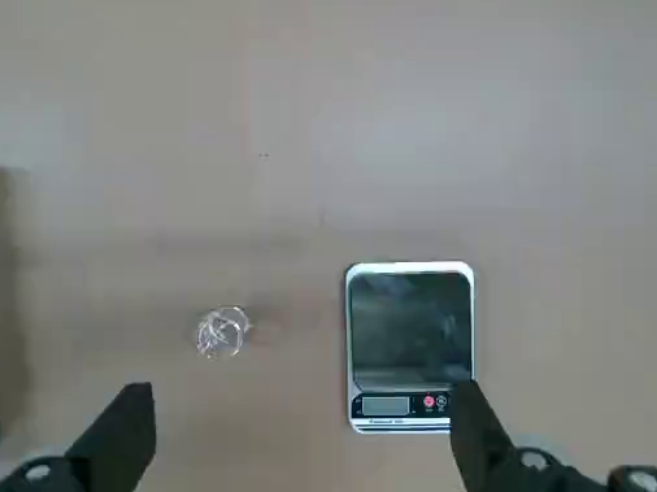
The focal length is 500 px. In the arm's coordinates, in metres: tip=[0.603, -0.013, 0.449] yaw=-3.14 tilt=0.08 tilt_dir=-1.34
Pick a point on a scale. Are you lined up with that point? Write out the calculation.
Scale: at (408, 309)
Going straight down, the gripper lands at: (335, 238)
Error right in the image ≈ 0.083 m
Error up in the image ≈ -0.078 m
Image right, in the arm's axes = (cos(yaw), sin(yaw)) = (cos(-3.14), sin(-3.14)) = (-1.000, -0.002)
Image up, in the arm's axes = (-sin(yaw), cos(yaw)) = (0.002, -1.000)
Move = error right × image right + error up × image up = 0.083 × (-1.000, -0.002) + (-0.078) × (0.002, -1.000) = (-0.083, 0.078) m
New position = tip + move = (0.603, -0.013) + (-0.083, 0.078) = (0.520, 0.065) m
Distance to move = √((-0.083)² + 0.078²) = 0.114 m
Lined up (within 0.02 m)? 0.114 ≥ 0.02, so no
